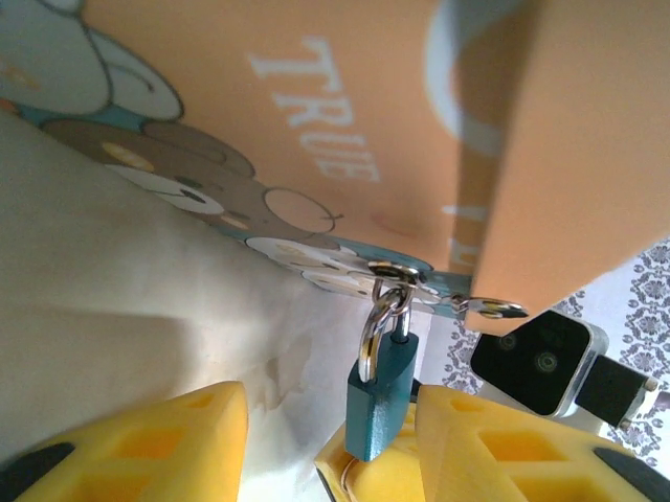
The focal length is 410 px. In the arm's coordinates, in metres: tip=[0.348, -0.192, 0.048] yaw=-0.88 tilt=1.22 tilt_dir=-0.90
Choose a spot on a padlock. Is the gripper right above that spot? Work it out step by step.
Padlock: pixel (382, 390)
Spot straight below the gripper: (331, 404)
Offset right in the image ≈ 0.005 m
Offset up in the image ≈ 0.003 m
Image right, in the arm's axes = (cos(yaw), sin(yaw)) = (cos(-0.88), sin(-0.88)) = (0.637, -0.771)
Image up, in the arm's axes = (-sin(yaw), cos(yaw)) = (0.771, 0.637)
Move = offset right × image right + offset up × image up = 0.005 × (0.637, -0.771) + 0.003 × (0.771, 0.637) = (0.005, -0.002) m
New position = tip + move = (0.348, -0.192) + (0.005, -0.002) = (0.353, -0.194) m
Distance to move = √(0.005² + (-0.002)²) = 0.005 m
Lined up (within 0.02 m)? 0.005 < 0.02, so yes
